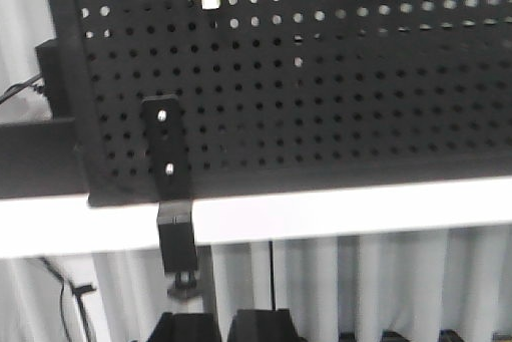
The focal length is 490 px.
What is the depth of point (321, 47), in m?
0.396
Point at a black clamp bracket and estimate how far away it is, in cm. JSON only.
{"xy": [160, 110], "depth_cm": 40.9}
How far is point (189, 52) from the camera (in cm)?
39.2
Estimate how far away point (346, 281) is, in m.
1.327
